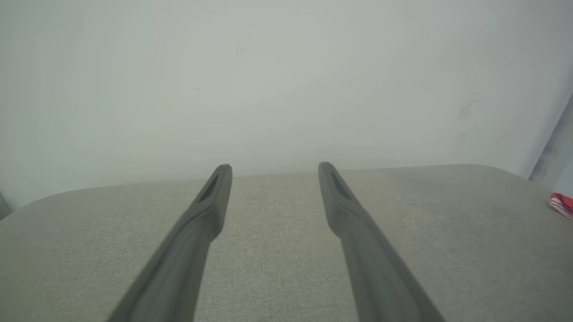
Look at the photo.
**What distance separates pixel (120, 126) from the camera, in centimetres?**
Approximately 52.9 centimetres.

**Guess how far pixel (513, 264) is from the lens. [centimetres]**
Looks like 26.1 centimetres.

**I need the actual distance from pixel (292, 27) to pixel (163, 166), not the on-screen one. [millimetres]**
About 485 millimetres, straight-line.

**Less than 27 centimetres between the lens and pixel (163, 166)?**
No

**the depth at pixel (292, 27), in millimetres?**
The camera is 516 millimetres from pixel (292, 27).

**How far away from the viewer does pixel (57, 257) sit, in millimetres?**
The camera is 249 millimetres from pixel (57, 257).

